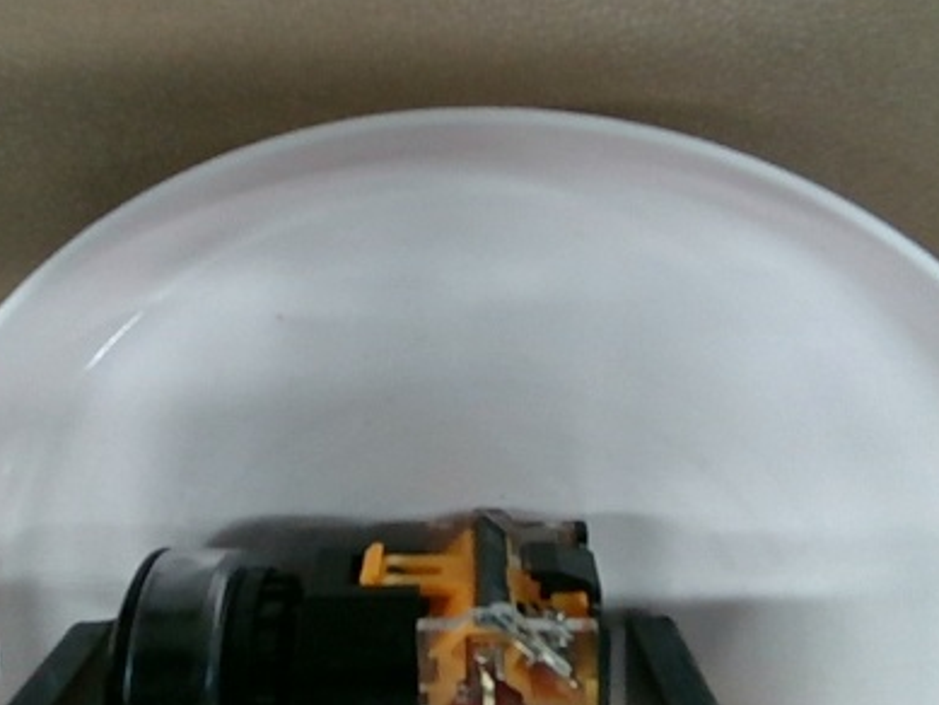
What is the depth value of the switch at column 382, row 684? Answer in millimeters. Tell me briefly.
That's 129 mm.
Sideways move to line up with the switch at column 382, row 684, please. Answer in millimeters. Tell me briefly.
Approximately 3 mm to the right.
